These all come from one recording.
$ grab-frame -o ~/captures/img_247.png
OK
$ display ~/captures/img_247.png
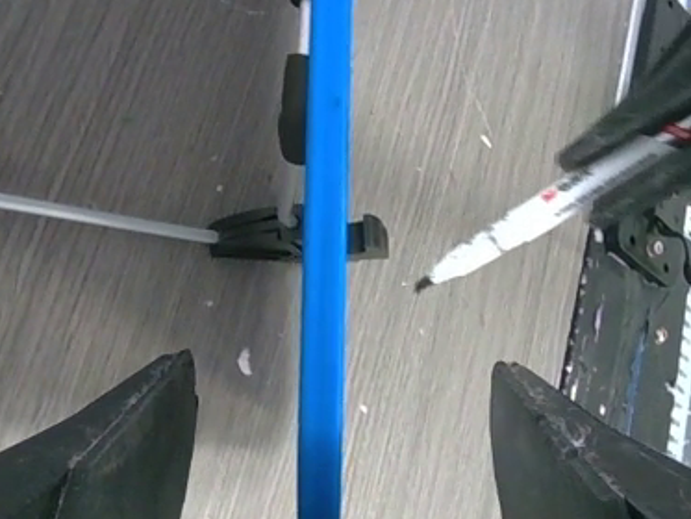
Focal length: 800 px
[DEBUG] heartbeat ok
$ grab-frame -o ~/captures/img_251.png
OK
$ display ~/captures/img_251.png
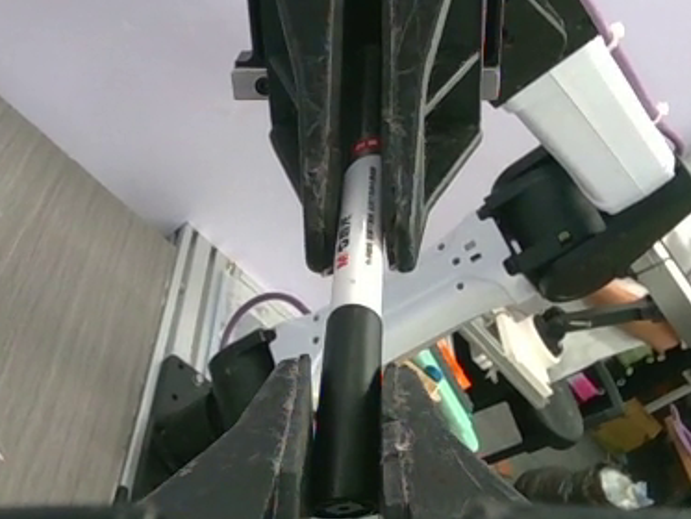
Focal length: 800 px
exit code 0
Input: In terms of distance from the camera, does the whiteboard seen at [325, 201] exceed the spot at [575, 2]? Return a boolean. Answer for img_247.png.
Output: false
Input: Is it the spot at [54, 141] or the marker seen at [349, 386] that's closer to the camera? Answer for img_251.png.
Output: The marker seen at [349, 386].
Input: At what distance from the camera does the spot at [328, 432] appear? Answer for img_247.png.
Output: It's roughly 4.1 inches from the lens.
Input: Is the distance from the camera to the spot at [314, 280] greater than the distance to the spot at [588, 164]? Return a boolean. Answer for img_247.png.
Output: false
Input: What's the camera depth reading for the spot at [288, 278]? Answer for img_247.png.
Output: Around 12.9 inches.
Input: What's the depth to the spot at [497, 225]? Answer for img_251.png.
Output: Around 21.9 inches.
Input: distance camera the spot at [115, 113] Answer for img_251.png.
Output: Around 32.6 inches.
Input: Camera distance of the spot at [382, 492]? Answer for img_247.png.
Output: I'd say 13.7 inches.
